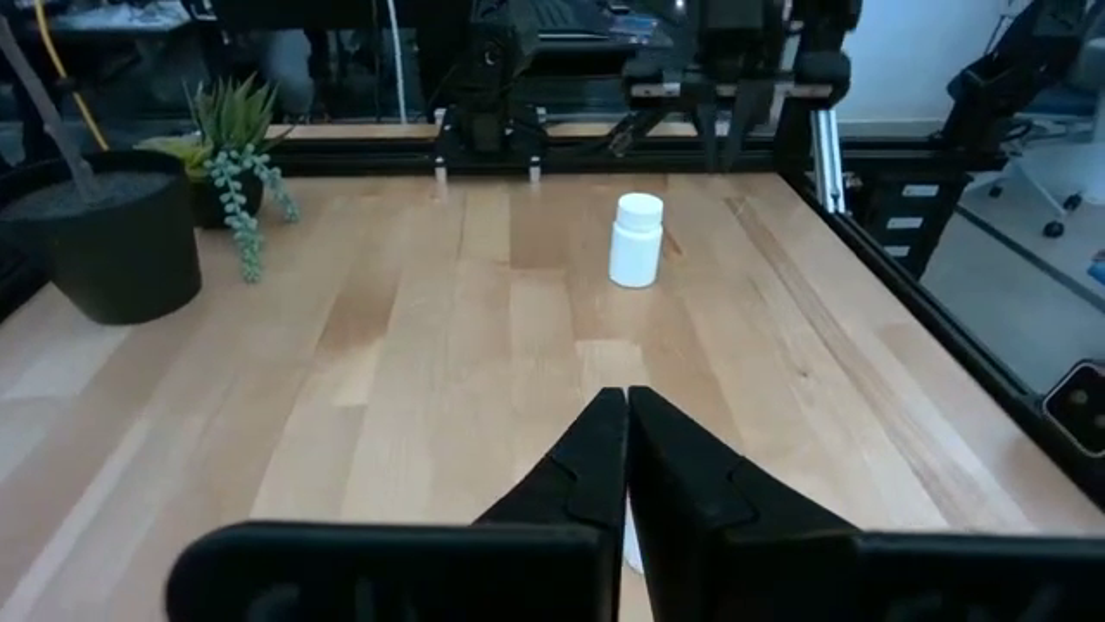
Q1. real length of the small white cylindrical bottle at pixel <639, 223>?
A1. Roughly 75 mm

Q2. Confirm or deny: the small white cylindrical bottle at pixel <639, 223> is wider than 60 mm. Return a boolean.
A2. False

